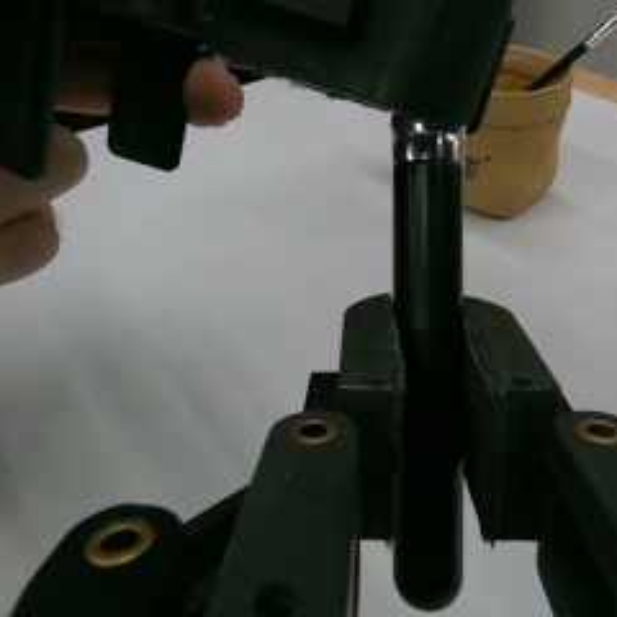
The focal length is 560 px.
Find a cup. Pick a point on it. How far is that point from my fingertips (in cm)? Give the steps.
Where the fingertips would meet: at (421, 340), depth ≈ 11.2 cm
Cup: at (512, 147), depth ≈ 30.4 cm
Ahead = object depth - fingertip depth = 30.4 - 11.2 = 19.2 cm
Right of the fingertips ≈ 6.5 cm
Down from the fingertips ≈ -9.3 cm
Straight-line distance = sqrt(ahead^2 + right^2 + down^2) = sqrt(19.2^2 + 6.5^2 + (-9.3)^2) = 22.3 cm
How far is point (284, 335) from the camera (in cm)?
26.7
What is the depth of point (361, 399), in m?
0.068
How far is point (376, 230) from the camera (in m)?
0.330
